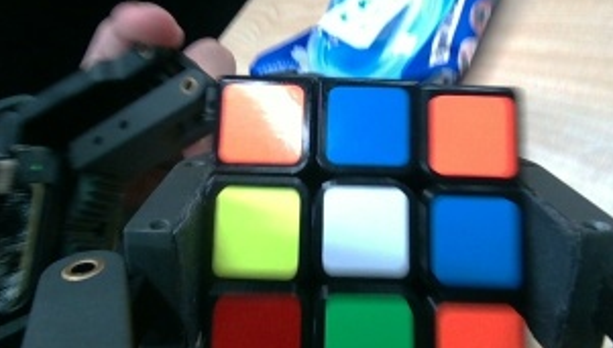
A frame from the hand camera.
Q: Judge whether pixel (440, 257) lies more than 5 cm away from the camera.
A: Yes.
Q: Judge whether pixel (21, 259) lies more than 5.6 cm away from the camera.
A: Yes.
Q: Judge whether pixel (310, 92) lies more than 3.6 cm away from the camera.
A: Yes.
